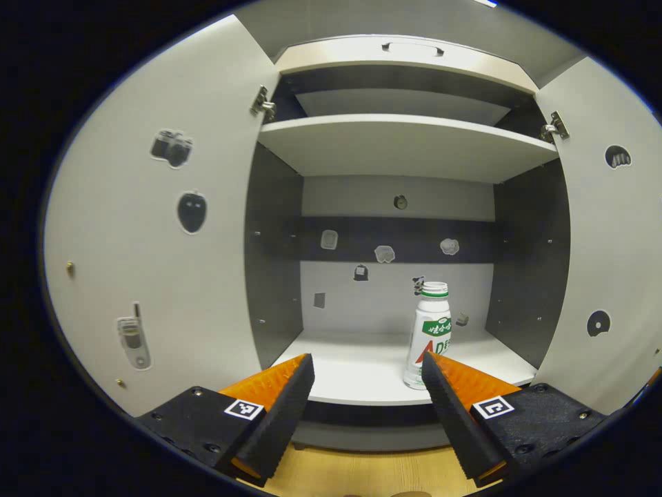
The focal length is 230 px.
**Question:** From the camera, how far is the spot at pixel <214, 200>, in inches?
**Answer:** 8.8 in.

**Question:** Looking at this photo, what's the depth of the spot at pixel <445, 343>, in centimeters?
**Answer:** 25.9 cm.

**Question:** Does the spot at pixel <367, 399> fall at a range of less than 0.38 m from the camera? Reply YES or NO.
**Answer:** YES.

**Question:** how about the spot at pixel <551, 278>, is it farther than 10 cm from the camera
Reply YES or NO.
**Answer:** YES.

